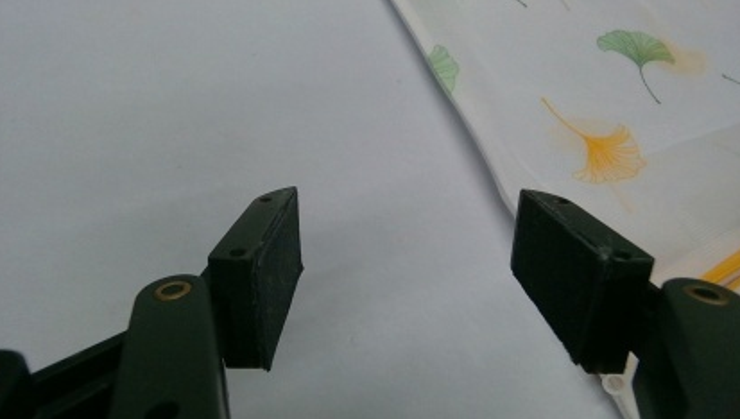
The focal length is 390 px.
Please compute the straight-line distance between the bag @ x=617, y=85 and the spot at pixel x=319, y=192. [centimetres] That's roughly 19 cm.
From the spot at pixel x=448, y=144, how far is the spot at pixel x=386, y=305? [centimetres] Roughly 8 cm in a straight line.
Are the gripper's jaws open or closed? The gripper's jaws are open.
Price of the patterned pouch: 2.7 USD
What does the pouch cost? The pouch costs 2.7 USD.
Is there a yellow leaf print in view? Yes, there is a yellow leaf printed on the white item at the upper right.
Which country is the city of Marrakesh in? Marrakesh is in Morocco.
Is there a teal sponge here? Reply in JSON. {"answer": "no"}
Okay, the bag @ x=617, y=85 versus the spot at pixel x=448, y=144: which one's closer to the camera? It looks like the spot at pixel x=448, y=144 is nearer.
